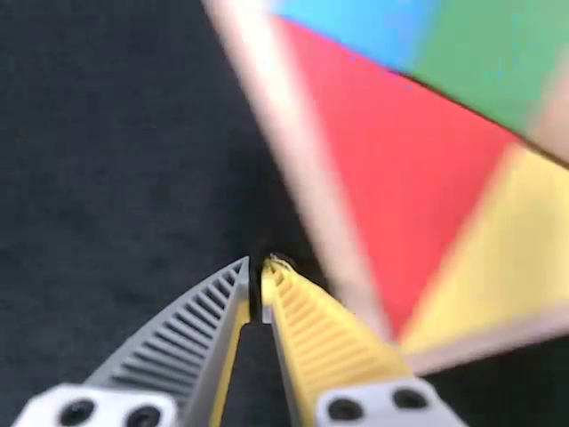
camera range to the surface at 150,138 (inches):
4.3
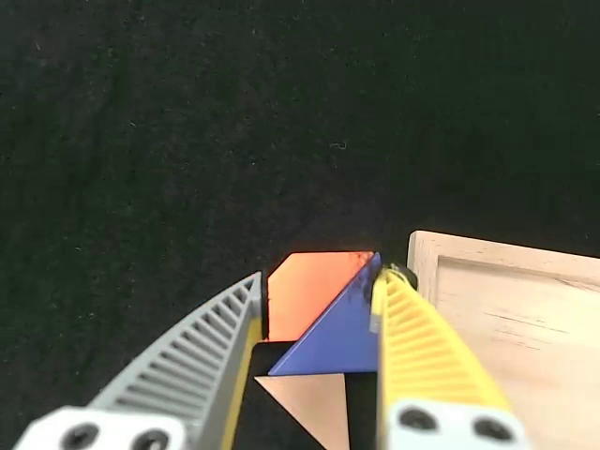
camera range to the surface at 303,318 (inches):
6.3
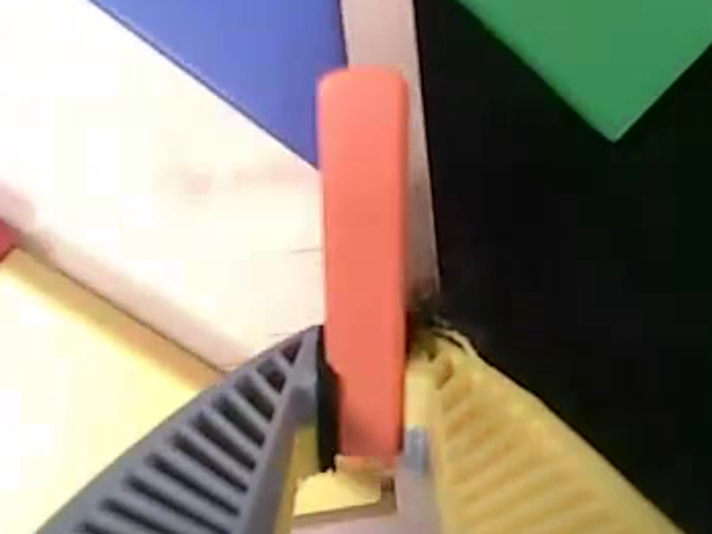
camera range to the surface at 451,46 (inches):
5.2
